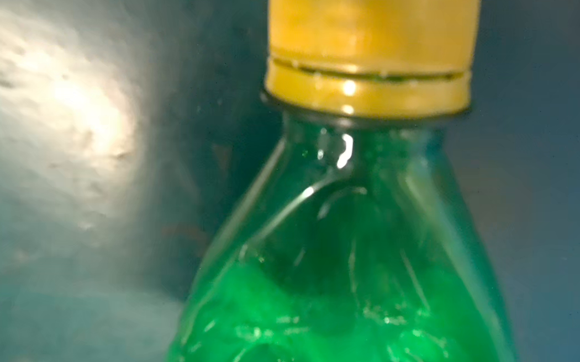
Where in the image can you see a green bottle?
[341,320]

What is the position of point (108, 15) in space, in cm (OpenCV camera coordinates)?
(-3.5, -3.0, 7.2)

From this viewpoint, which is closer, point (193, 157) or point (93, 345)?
point (193, 157)

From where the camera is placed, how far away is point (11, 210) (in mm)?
91

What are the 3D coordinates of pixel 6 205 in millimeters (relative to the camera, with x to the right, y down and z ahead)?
(-62, 4, 90)

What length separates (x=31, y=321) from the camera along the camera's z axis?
0.107 metres

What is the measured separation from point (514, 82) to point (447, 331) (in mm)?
61

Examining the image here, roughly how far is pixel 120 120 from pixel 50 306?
0.175 ft

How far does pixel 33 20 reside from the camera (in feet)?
0.235

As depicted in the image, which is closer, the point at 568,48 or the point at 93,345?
the point at 568,48

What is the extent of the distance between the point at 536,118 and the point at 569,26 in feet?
0.077

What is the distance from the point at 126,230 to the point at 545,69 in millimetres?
112

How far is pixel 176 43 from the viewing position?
0.076 meters

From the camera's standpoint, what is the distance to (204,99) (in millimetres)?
83

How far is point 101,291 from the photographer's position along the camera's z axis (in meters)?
0.105

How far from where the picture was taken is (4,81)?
3.02 inches

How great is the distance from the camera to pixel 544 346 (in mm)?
148
